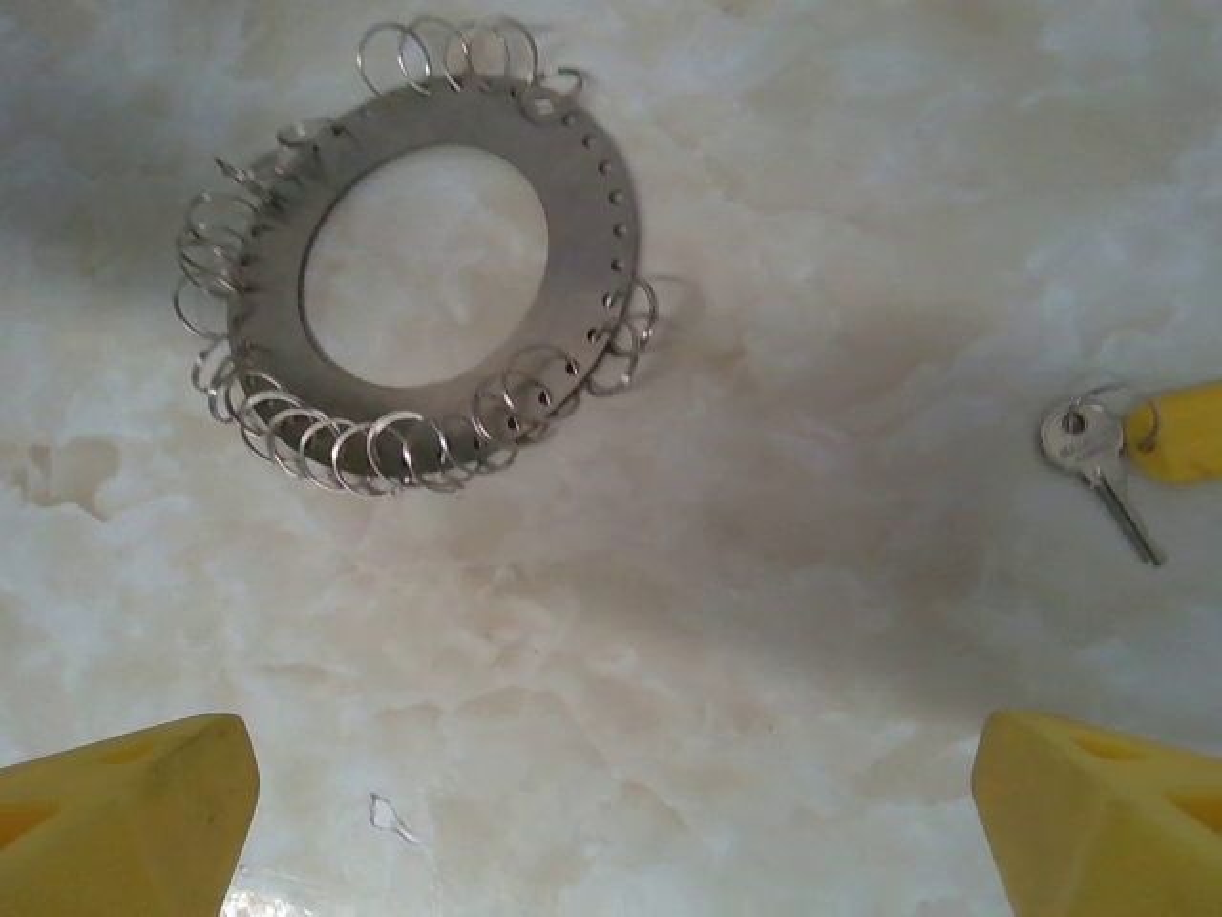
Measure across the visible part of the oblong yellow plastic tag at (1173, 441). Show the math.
True size ≈ 2.2 cm
Edges: (1173, 392), (1173, 482)
Size in pixels = 482 − 392 = 90 px
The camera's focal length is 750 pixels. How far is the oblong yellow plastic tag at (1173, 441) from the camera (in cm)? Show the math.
Depth = focal length × true size ÷ size in pixels = 750 × 2.2 ÷ 90 = 18.3 cm
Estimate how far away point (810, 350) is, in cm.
20.4
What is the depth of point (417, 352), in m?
0.232
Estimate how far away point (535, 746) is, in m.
0.194
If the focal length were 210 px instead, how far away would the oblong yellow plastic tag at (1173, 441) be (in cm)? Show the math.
Depth = focal length × true size ÷ size in pixels = 210 × 2.2 ÷ 90 = 5.1 cm
